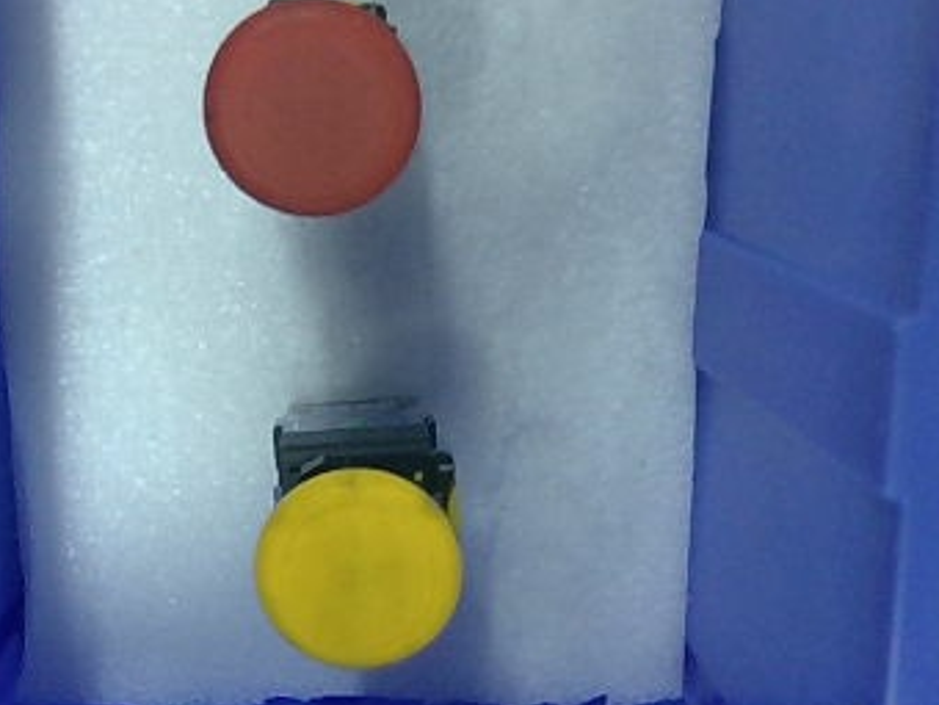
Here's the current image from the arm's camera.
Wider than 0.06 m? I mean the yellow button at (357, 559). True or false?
False
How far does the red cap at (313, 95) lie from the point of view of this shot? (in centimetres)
Looks like 21.8 cm.
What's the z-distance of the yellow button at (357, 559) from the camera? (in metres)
I'd say 0.233 m.
